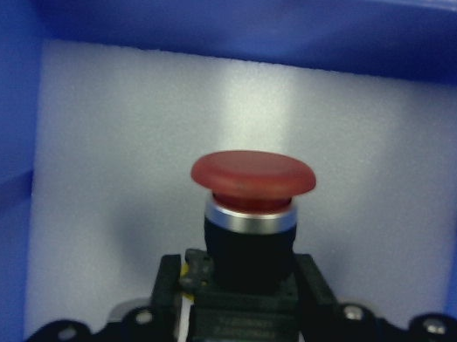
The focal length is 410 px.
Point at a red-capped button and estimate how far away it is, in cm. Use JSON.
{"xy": [250, 181], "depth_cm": 13.7}
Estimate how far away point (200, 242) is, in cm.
18.0
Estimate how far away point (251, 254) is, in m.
0.134
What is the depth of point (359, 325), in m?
0.122
